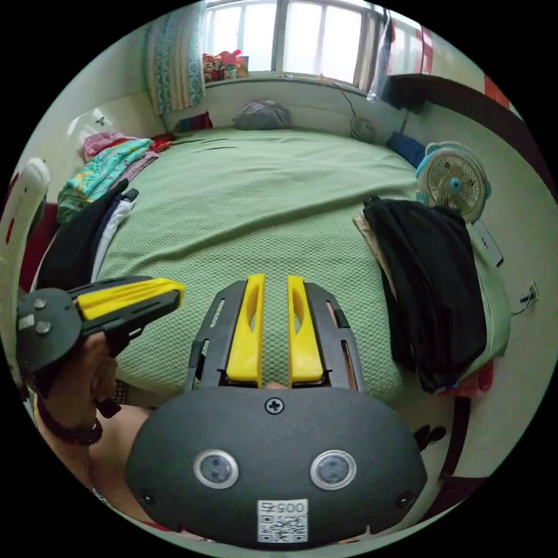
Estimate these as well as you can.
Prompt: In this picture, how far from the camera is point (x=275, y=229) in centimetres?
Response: 27.9 cm

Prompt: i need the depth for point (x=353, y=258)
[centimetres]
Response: 25.1 cm

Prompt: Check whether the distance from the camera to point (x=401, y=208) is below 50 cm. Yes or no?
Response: Yes

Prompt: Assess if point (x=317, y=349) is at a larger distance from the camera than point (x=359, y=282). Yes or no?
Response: No

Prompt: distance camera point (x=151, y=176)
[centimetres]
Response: 43.0 cm

